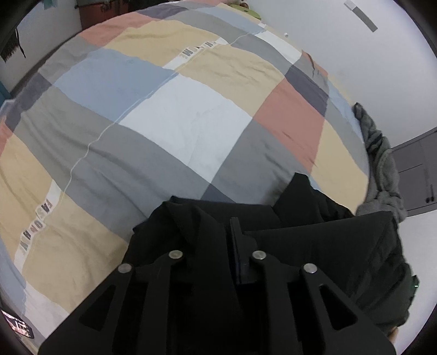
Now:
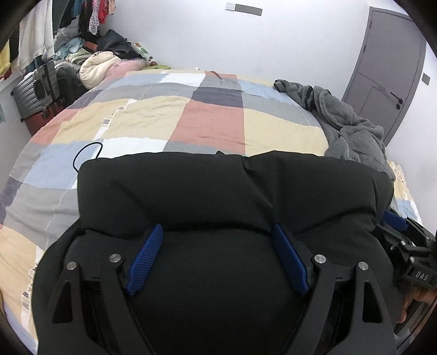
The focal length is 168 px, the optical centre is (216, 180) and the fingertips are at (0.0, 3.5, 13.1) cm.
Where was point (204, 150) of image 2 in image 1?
[283, 151]
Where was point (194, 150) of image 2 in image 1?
[275, 147]
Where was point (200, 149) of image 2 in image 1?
[279, 148]
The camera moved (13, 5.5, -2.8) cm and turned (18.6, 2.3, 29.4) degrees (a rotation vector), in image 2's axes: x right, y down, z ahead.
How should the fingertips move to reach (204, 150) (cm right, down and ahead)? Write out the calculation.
In image 1: (283, 151)
Lens distortion: small
Corrected for the turn = (283, 151) rotated by (-18.6, -2.3, -29.4) degrees = (265, 177)
Shift in x = 265 - 204 = 61 px
Pixels from centre = 265 - 216 = 49 px
Depth = (focal length · move right - pixels from centre · move ahead) / shift = (168 · 13 - 49 · (-2.8)) / 61 = (2184 - (-137.2)) / 61 = 2321.2 / 61 = 38.1 cm
Right of the camera ≈ -2.6 cm
Down from the camera ≈ -6.9 cm
Offset = (right, down, depth) - fingertips = (-2.6, -6.9, 38.1) - (0.0, 3.5, 13.1) = (-2.6, -10.4, 25.0) cm
Between the fingers? no
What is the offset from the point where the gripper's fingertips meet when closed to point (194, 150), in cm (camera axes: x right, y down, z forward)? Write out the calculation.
In image 1: (275, 147)
Lens distortion: small
Corrected for the turn = (275, 147) rotated by (-18.6, -2.3, -29.4) degrees = (257, 178)
Shift in x = 257 - 194 = 63 px
Pixels from centre = 257 - 216 = 41 px
Depth = (focal length · move right - pixels from centre · move ahead) / shift = (168 · 13 - 41 · (-2.8)) / 63 = (2184 - (-114.8)) / 63 = 2298.8 / 63 = 36.5 cm
Right of the camera ≈ -4.8 cm
Down from the camera ≈ -6.7 cm
Offset = (right, down, depth) - fingertips = (-4.8, -6.7, 36.5) - (0.0, 3.5, 13.1) = (-4.8, -10.2, 23.4) cm
Between the fingers? no
